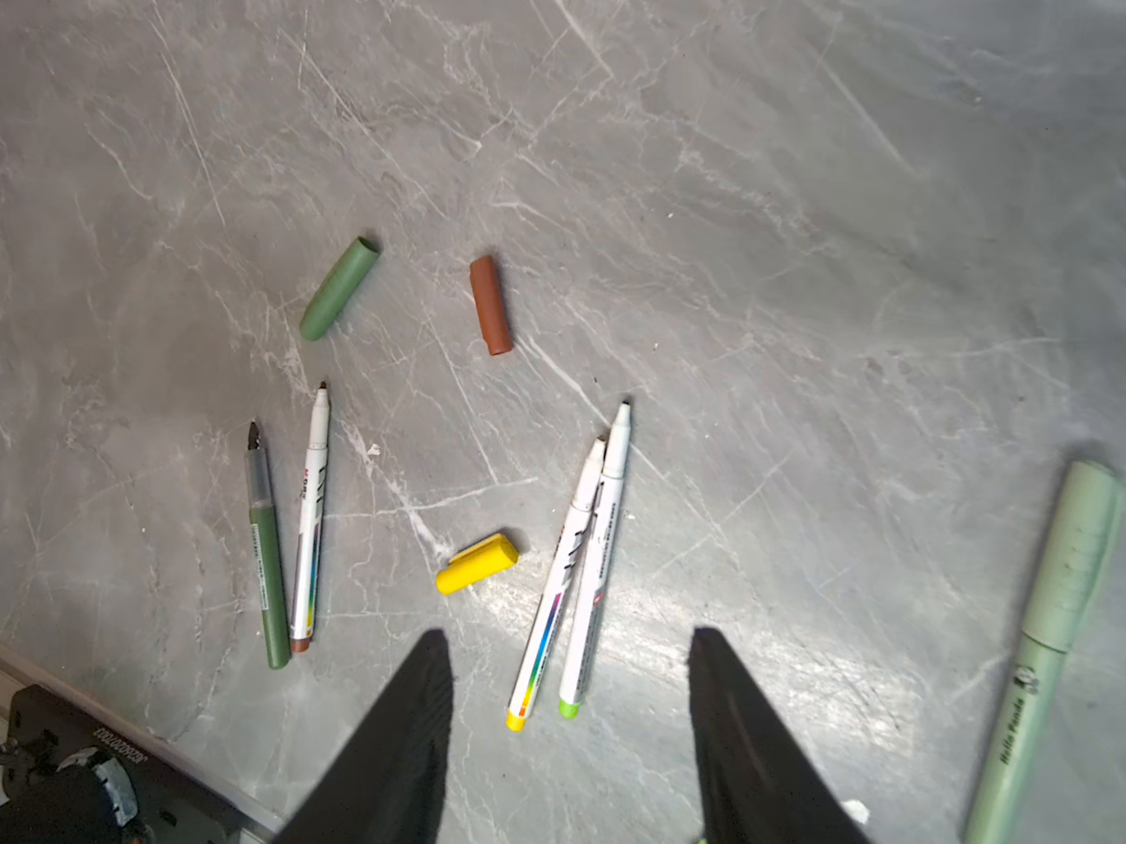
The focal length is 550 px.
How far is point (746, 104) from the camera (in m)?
0.226
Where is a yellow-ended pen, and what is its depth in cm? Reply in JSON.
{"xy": [560, 581], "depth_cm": 24.0}
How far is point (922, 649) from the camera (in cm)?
20.2
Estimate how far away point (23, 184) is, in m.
0.389
